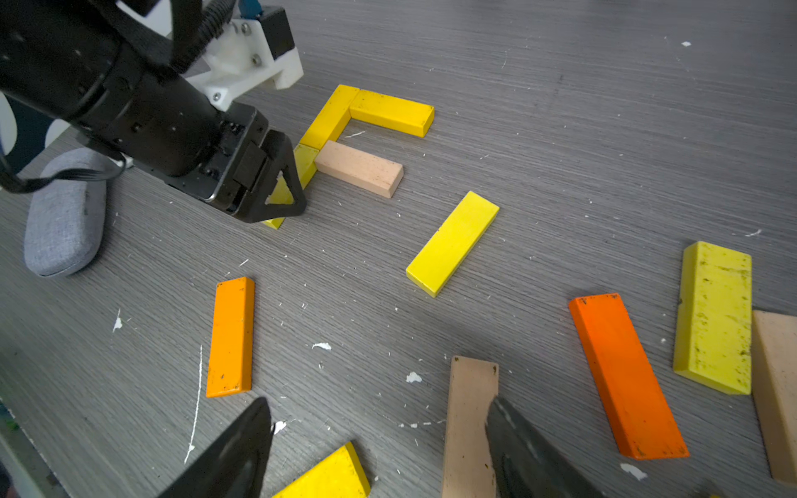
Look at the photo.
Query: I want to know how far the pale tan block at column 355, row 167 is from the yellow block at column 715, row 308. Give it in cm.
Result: My estimate is 28.2 cm.
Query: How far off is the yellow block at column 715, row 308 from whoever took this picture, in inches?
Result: The yellow block at column 715, row 308 sits about 7.0 in away.
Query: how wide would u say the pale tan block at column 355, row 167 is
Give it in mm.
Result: Looks like 32 mm.
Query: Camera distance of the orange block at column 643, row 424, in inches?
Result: The orange block at column 643, row 424 sits about 6.3 in away.
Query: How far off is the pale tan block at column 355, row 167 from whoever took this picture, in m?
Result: Approximately 0.276 m.
